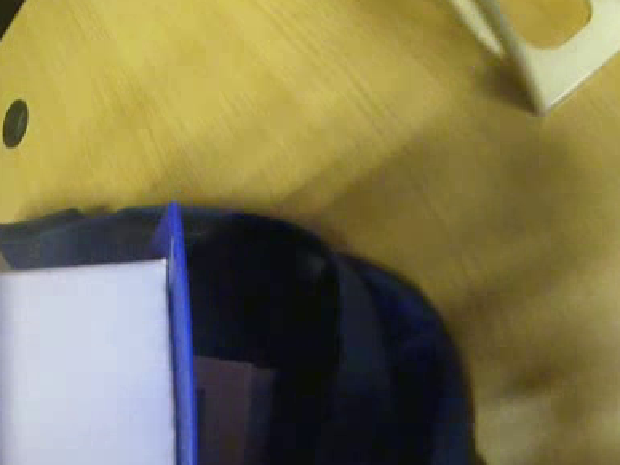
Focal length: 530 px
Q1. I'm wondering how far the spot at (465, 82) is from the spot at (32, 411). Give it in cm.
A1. about 23.6 cm

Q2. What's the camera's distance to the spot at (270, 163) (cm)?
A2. about 29.2 cm

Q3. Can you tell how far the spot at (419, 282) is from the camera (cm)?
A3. about 24.2 cm

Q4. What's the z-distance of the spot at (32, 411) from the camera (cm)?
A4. about 7.3 cm

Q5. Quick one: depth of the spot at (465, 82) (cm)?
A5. about 23.4 cm

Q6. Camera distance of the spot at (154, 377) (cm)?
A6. about 8.3 cm

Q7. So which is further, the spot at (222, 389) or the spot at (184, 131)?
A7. the spot at (184, 131)

